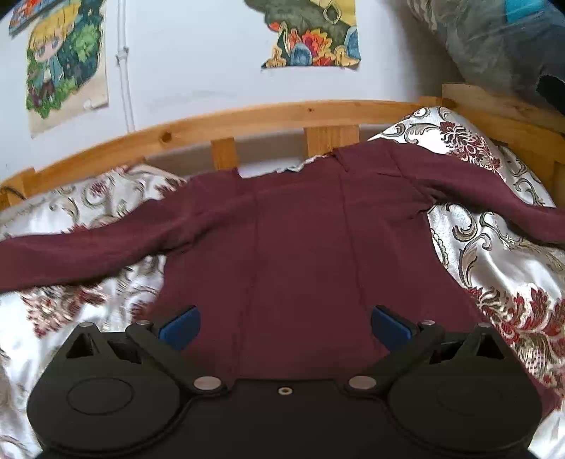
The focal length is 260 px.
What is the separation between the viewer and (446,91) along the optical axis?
51.0cm

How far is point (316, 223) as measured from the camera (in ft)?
1.118

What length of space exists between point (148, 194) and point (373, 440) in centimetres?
48.1

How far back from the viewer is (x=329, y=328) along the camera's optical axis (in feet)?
0.777

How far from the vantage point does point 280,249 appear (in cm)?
32.2

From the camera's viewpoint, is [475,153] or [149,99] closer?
[475,153]

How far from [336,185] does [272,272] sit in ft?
0.573

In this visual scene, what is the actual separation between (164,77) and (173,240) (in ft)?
1.233

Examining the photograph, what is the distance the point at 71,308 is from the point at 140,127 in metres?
0.405

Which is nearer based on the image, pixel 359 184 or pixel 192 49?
pixel 359 184

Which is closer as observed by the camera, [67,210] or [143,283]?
[143,283]

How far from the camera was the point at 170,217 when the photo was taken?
0.381 m

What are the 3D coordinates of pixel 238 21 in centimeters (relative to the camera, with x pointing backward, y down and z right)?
(-41.1, -47.7, -10.2)

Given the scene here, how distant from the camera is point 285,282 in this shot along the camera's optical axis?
286 mm

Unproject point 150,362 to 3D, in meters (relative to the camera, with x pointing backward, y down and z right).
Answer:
(-0.068, 0.036, -0.041)

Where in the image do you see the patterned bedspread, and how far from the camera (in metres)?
(494,254), 0.247 metres

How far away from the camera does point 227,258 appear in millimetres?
323

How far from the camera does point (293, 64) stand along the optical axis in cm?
48.3
